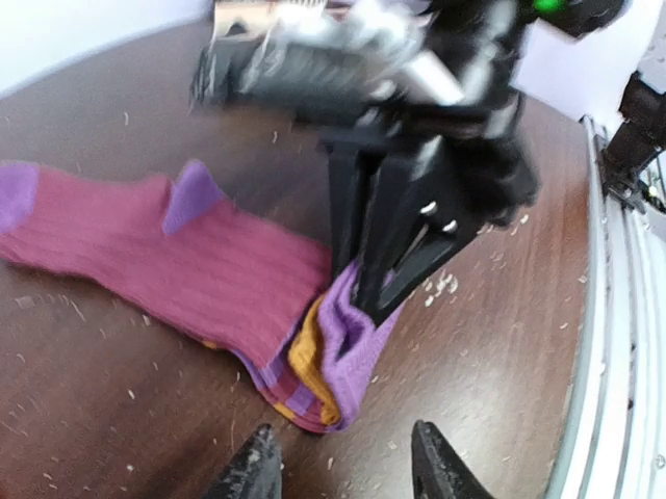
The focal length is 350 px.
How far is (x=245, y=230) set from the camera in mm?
191

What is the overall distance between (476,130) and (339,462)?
143mm

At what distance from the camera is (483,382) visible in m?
0.166

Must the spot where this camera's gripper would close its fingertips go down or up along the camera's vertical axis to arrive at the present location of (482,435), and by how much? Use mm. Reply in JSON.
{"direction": "down", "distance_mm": 33}

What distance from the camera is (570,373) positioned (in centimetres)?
17.5

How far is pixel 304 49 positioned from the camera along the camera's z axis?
3.34 inches

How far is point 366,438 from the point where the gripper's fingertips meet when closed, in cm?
5.5

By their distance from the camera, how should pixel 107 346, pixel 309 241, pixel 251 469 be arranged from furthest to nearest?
pixel 309 241 > pixel 107 346 > pixel 251 469

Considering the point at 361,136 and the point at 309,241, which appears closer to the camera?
the point at 361,136

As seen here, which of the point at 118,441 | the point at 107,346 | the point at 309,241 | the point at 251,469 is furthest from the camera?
the point at 309,241

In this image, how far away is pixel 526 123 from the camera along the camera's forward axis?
0.399 meters

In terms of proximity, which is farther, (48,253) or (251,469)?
(48,253)

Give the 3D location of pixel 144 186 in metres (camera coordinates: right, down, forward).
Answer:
(-0.125, -0.046, 0.193)

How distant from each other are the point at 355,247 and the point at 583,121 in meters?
0.614

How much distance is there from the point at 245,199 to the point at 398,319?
0.404ft

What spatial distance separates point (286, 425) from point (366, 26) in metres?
0.153

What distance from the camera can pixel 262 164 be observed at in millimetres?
245

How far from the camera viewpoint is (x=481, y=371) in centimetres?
16.9

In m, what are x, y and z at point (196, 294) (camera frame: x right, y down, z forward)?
(-0.072, 0.017, 0.162)

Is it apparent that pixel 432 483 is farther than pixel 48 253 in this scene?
No

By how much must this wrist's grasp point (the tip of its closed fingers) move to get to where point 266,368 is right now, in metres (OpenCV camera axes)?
(-0.033, -0.006, 0.047)

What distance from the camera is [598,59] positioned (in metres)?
0.446

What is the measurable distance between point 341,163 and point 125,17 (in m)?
0.581

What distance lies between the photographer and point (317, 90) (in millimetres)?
92

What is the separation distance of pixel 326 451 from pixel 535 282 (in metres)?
0.176

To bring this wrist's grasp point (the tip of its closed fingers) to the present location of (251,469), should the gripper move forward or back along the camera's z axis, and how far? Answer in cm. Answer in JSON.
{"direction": "back", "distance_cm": 2.6}

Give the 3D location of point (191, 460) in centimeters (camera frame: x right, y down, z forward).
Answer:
(-6.3, 8.4, 12.1)
